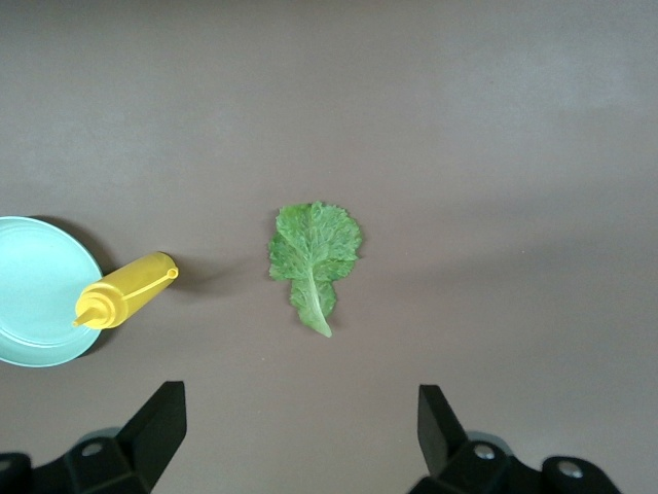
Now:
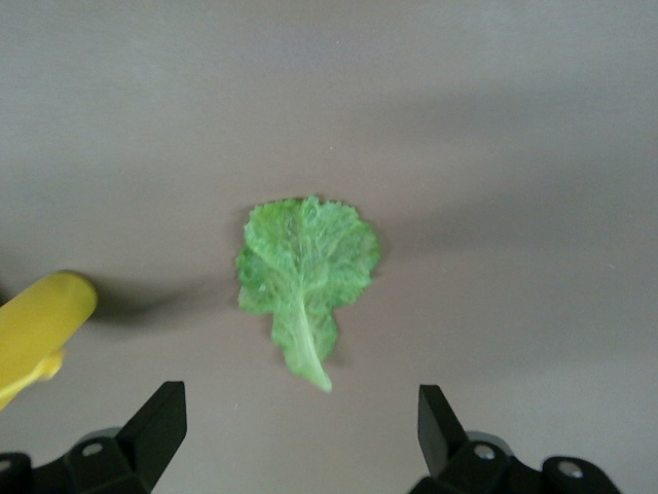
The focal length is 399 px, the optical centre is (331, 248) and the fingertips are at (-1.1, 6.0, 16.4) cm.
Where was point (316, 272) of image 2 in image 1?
[320, 250]
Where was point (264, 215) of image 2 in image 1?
[288, 213]
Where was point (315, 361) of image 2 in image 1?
[320, 315]
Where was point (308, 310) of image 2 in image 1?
[315, 278]
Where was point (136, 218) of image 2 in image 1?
[207, 216]
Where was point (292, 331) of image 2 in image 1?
[304, 294]
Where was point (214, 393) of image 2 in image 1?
[248, 347]
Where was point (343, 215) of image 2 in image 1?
[338, 214]
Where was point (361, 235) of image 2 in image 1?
[349, 227]
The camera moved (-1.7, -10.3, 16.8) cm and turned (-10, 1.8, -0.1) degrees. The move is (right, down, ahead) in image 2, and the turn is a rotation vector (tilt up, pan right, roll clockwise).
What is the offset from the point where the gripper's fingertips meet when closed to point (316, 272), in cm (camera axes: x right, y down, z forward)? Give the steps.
Match in image 1: (320, 250)
Lens distortion: small
Corrected for the turn = (320, 250) rotated by (10, -1.8, 0.1) degrees = (307, 180)
Parallax in y = 180 − 272 = -92 px
Pixels from centre = 180 − 248 = -68 px
Depth = (focal length × move down − pixels from centre × move ahead) / parallax = (399 × (-10.3) − (-68) × 16.8) / (-92) = (-4109.7 − (-1142.4)) / (-92) = -2967.3 / (-92) = 32.3 cm
Right of the camera = (x − centre x) × depth / focal length = (316 − 331) × 32.3 / 399 = -1.2 cm
Down from the camera = (y − centre y) × depth / focal length = (272 − 248) × 32.3 / 399 = 1.9 cm
From the fingertips = (right, down, depth) − fingertips = (-1.2, 1.9, 32.3) − (-1.1, 6.0, 16.4) = (-0.1, -4.1, 15.9) cm
Between the fingers? no
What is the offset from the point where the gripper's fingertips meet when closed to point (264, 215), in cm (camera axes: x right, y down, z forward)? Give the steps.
Match in image 1: (288, 213)
Lens distortion: small
Corrected for the turn = (288, 213) rotated by (10, -1.8, 0.1) degrees = (274, 141)
Parallax in y = 141 − 215 = -74 px
Pixels from centre = 141 − 248 = -107 px
Depth = (focal length × move down − pixels from centre × move ahead) / parallax = (399 × (-10.3) − (-107) × 16.8) / (-74) = (-4109.7 − (-1797.6)) / (-74) = -2312.1 / (-74) = 31.2 cm
Right of the camera = (x − centre x) × depth / focal length = (264 − 331) × 31.2 / 399 = -5.2 cm
Down from the camera = (y − centre y) × depth / focal length = (215 − 248) × 31.2 / 399 = -2.6 cm
From the fingertips = (right, down, depth) − fingertips = (-5.2, -2.6, 31.2) − (-1.1, 6.0, 16.4) = (-4.1, -8.6, 14.8) cm
Between the fingers? no
